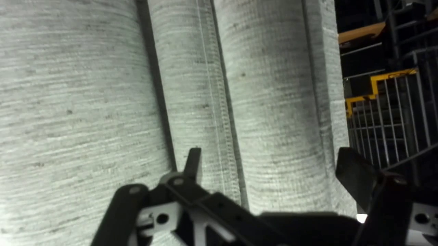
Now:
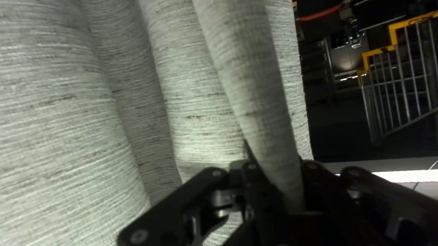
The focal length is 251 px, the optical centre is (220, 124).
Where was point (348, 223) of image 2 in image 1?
on the gripper
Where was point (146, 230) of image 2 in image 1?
on the gripper
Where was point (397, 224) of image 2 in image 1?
on the gripper
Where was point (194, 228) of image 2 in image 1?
on the gripper
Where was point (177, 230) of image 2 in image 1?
on the gripper
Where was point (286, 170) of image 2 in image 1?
on the gripper
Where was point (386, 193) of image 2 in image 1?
on the gripper
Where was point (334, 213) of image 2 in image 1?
on the gripper
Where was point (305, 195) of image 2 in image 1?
on the gripper
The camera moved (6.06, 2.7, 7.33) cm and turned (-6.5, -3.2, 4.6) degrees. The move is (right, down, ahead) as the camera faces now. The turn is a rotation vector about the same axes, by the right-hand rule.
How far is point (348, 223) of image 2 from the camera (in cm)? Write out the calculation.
In image 1: it moves with the camera, so can't triangulate
Depth ≈ 8.2 cm
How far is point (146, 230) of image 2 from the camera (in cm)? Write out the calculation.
In image 1: it moves with the camera, so can't triangulate
Depth ≈ 8.6 cm
